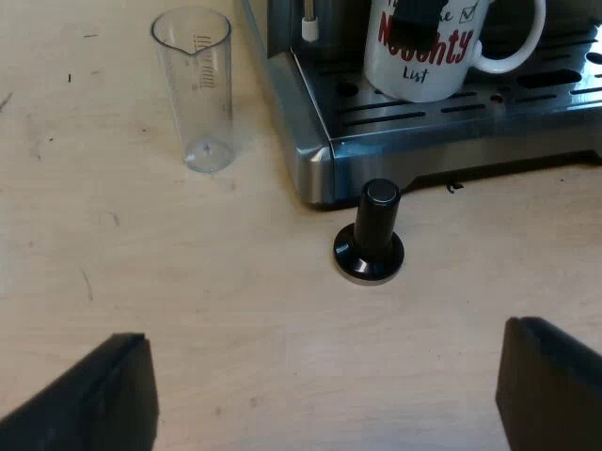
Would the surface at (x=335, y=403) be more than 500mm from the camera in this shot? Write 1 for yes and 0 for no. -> 0
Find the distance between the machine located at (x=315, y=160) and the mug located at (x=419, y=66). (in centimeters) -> approx. 9.9cm
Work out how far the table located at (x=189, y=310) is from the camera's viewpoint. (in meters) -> approx. 0.370m
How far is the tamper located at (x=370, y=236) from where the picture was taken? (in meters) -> approx. 0.369m
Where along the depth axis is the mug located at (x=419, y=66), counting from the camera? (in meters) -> approx. 0.402m
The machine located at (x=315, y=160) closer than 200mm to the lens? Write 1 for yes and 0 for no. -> 0
